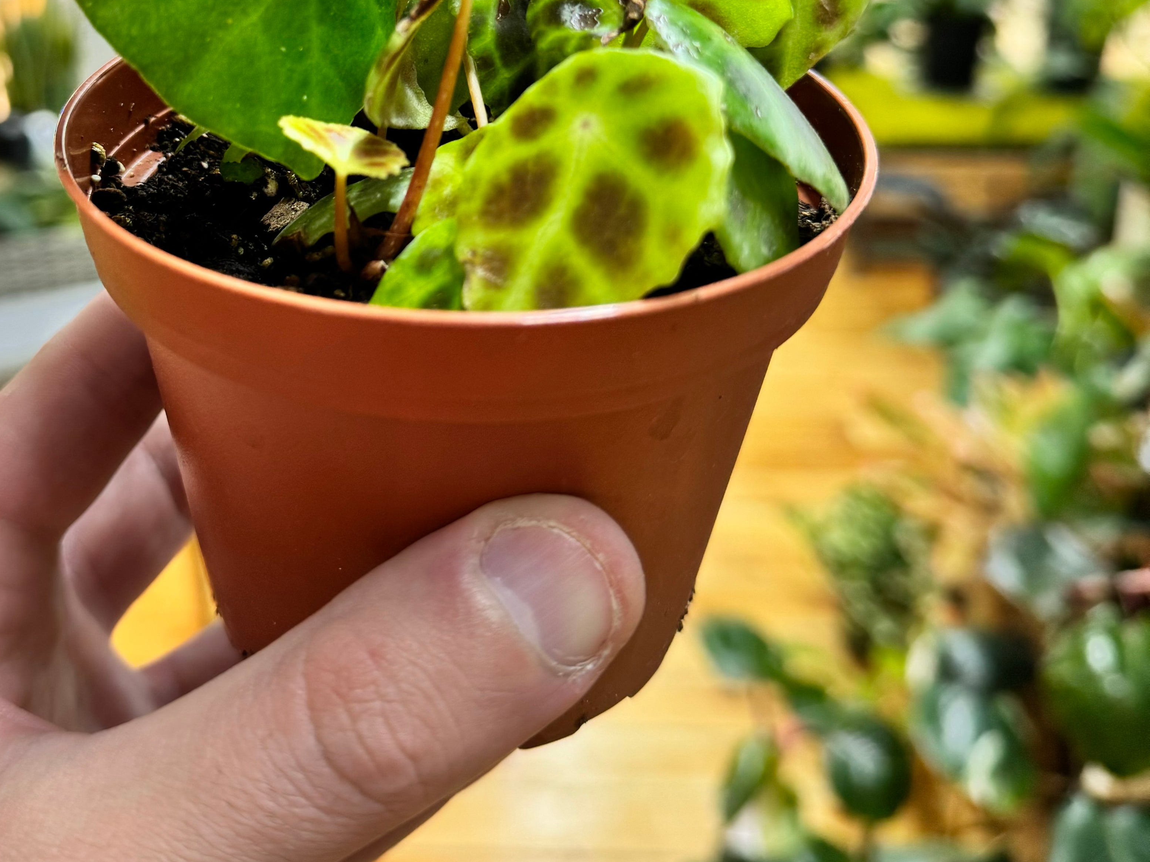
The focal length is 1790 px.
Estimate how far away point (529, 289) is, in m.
0.212
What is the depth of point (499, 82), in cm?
25.0
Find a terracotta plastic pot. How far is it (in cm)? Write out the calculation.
Pixel: (442, 401)
Edge pixels: (159, 378), (749, 418)
Span in the image = √((749 - 159)² + (418 - 378)²) = 591 px
Real span ≈ 7.6 cm
Distance from the camera = focal length × real span / span in the image = 1790 × 7.6 / 591 = 23.0 cm
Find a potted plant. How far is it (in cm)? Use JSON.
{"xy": [451, 78], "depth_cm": 21.6}
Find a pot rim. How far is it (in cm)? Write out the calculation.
Pixel: (475, 317)
Edge pixels: (78, 209), (827, 249)
Span in the image = √((827 - 78)² + (249 - 209)²) = 750 px
Real span ≈ 8.9 cm
Distance from the camera = focal length × real span / span in the image = 1790 × 8.9 / 750 = 21.2 cm
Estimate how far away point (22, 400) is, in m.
0.312
